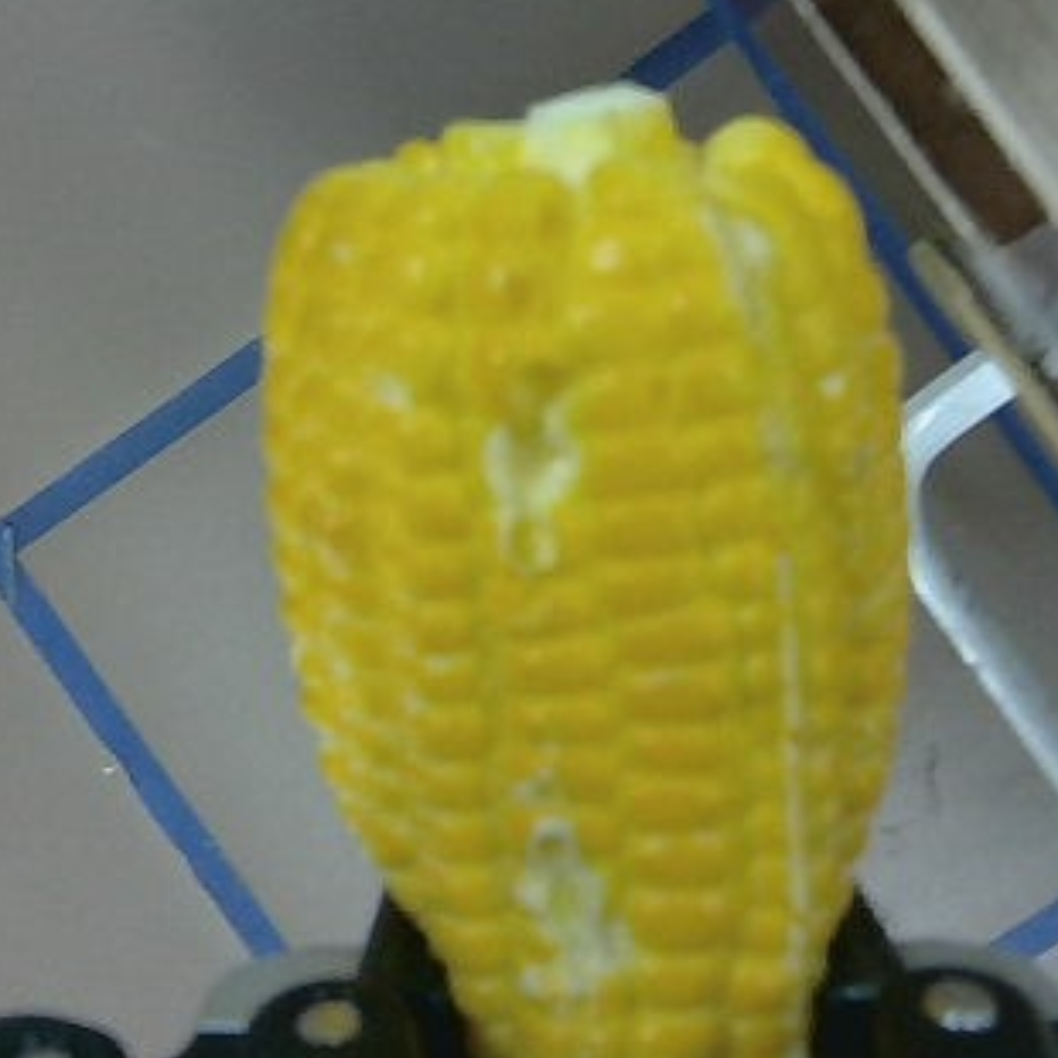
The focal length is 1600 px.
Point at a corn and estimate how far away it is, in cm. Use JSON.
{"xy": [588, 465], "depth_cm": 10.7}
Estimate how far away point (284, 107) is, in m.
0.424
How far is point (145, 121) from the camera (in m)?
0.427
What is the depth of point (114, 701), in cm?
44.8
